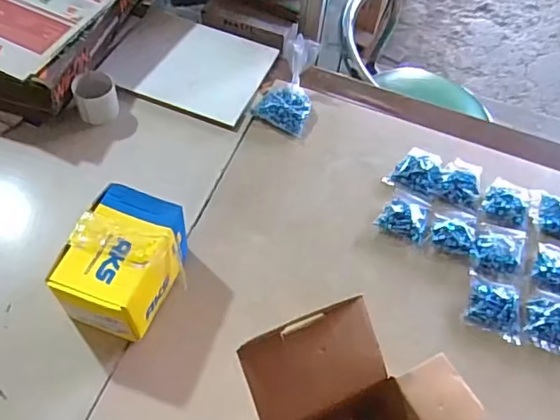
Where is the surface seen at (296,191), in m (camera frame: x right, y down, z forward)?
(0.023, -0.027, 0.788)

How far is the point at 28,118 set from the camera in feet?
2.67

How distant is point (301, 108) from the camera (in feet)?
2.77

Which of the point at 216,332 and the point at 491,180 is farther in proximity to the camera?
the point at 491,180

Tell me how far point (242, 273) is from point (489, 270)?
12.98 inches

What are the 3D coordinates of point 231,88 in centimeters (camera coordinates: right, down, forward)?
(-7.8, -19.7, 87.6)

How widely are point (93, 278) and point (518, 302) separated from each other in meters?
0.52

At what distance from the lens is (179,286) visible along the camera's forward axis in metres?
0.68

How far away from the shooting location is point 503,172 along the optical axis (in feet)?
2.67

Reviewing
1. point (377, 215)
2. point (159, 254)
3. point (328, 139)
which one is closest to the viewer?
point (159, 254)

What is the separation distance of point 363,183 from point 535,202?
0.819 ft

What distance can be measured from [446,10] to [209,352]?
8.048 ft

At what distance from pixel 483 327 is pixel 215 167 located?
42.5 centimetres

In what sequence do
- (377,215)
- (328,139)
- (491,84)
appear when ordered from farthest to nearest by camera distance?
(491,84)
(328,139)
(377,215)

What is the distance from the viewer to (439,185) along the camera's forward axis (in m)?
0.79

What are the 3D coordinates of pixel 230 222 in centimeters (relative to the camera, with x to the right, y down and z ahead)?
(-6.9, 1.8, 74.7)

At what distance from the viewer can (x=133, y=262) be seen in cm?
59.9

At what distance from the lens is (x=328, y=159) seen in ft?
2.69

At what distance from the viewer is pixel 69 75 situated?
30.77 inches

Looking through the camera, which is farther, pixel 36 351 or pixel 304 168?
pixel 304 168

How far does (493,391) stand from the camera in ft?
2.11

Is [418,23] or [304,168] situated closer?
[304,168]

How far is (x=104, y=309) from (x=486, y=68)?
7.390 ft
